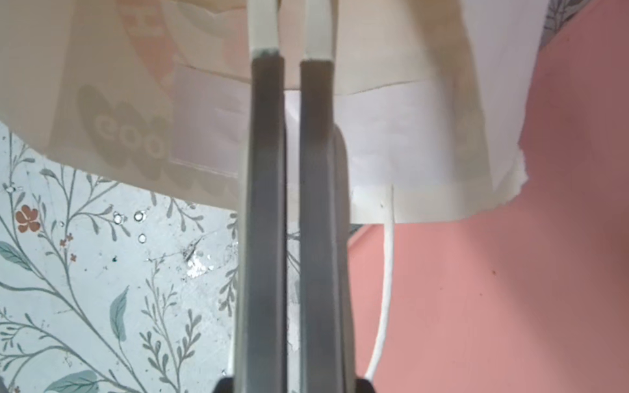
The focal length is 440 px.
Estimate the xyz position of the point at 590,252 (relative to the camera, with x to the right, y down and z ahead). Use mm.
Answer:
(133, 24, 219)

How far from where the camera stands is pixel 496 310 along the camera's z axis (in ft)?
0.737

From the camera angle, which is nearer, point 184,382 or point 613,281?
point 613,281

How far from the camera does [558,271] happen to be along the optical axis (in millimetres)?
221

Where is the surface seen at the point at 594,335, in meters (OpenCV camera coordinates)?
(0.133, 0.061, 0.221)

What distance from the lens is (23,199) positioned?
0.252 meters

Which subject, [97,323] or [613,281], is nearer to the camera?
[613,281]

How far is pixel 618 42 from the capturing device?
0.696 ft

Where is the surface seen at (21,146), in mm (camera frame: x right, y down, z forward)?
(-175, -28, 251)

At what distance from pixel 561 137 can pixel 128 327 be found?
247 millimetres

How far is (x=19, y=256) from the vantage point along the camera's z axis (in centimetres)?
25.4

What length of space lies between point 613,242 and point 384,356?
12.2cm

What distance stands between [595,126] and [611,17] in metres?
0.050

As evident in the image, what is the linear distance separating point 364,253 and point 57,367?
0.187 metres

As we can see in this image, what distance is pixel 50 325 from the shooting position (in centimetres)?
25.4

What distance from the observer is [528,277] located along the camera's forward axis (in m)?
0.222

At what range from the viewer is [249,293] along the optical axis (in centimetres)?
7.6

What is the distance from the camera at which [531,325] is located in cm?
22.3

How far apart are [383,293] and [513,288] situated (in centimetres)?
6.3

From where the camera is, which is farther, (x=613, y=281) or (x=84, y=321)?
(x=84, y=321)

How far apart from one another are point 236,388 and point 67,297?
0.733 feet
